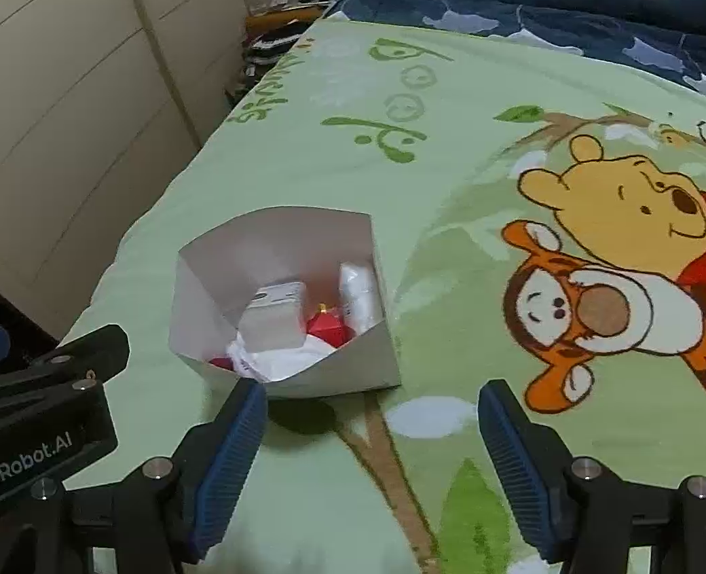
Range to pixel (525, 553)? (in cm)
I'd say 32.0 centimeters.
Can you estimate how far pixel (533, 63) is from pixel (525, 553)? (in cm)
Close to 91.3 centimeters.
I want to know how far pixel (387, 273) is from the camera. (in cm)
52.9 centimeters or so.
pixel (350, 301) vs pixel (533, 63), which is further away
That's pixel (533, 63).
So is pixel (300, 456) further from the camera than 80 centimeters, would you say?
No
